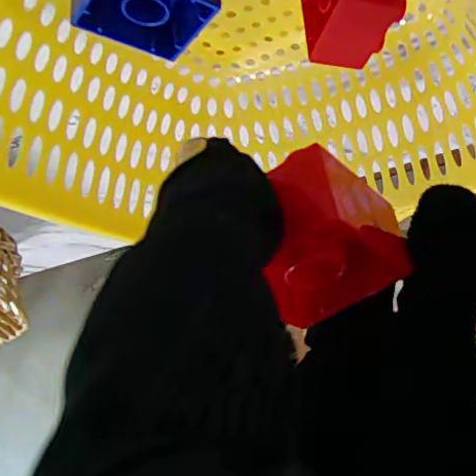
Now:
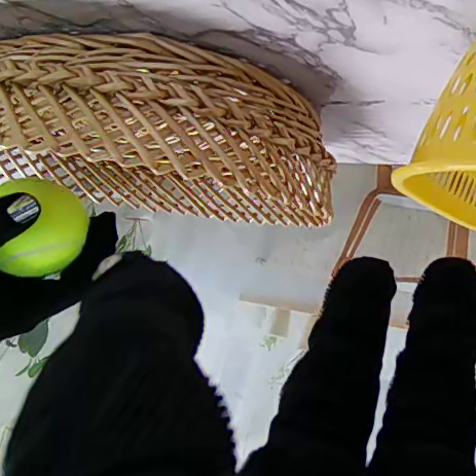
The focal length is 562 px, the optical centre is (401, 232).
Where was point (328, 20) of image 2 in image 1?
out of view
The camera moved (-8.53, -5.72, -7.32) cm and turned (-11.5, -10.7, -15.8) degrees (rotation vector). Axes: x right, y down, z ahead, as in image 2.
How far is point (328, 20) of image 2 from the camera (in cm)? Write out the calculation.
Same point in image 1: out of view, so can't triangulate
Estimated depth: about 24.4 cm
